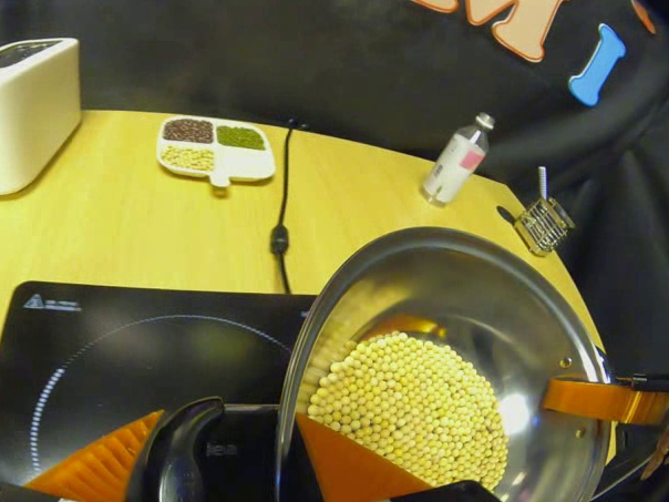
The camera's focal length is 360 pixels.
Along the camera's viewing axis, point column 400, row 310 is 0.23 meters out.
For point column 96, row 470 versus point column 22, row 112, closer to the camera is point column 96, row 470.
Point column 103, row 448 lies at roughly 0.09 meters from the camera.
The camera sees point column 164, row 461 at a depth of 0.09 meters.
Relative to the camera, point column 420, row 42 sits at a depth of 0.50 meters.
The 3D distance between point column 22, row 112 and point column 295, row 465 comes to 0.40 meters.
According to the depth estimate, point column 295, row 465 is 0.10 meters from the camera.
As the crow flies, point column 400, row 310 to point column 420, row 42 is 0.53 meters.
